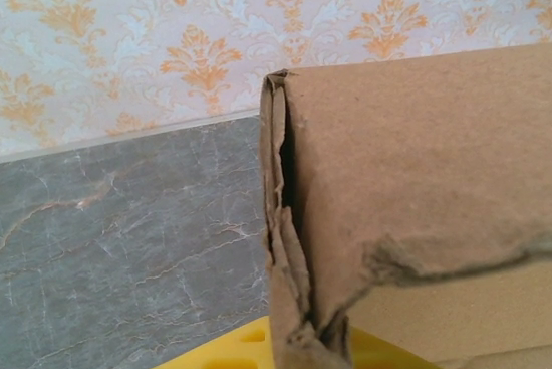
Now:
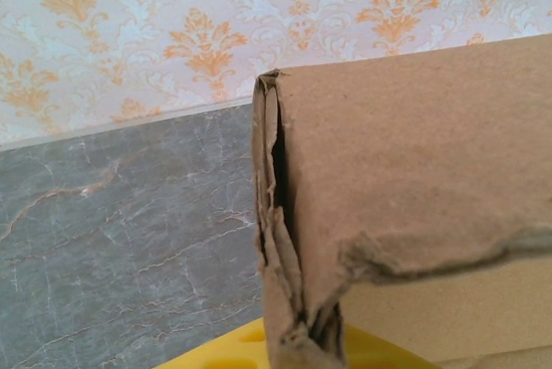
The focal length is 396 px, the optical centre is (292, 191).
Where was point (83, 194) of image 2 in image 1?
[79, 207]
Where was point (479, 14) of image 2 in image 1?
[465, 33]
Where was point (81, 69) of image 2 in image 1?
[78, 84]
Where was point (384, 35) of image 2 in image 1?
[375, 52]
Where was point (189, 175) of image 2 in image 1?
[185, 188]
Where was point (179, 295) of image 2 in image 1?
[176, 307]
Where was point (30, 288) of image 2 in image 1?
[25, 301]
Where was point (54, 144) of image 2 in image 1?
[49, 157]
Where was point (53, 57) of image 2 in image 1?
[50, 72]
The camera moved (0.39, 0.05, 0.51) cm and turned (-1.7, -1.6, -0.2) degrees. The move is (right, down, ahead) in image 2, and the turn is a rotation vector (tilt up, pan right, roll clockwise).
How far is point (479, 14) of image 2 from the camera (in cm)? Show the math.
Same point in image 1: (465, 33)
Lens distortion: small
Corrected for the turn = (465, 33) rotated by (1.7, 1.6, 0.2) degrees = (481, 18)
Shift in y = 18 - 14 = 4 px, too small to triangulate
Estimated depth ≈ 30.0 cm
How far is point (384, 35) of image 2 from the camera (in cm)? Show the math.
Same point in image 1: (375, 52)
Lens distortion: small
Corrected for the turn = (375, 52) rotated by (1.7, 1.6, 0.2) degrees = (388, 38)
Shift in x = 388 - 384 = 4 px, too small to triangulate
Estimated depth ≈ 30.3 cm
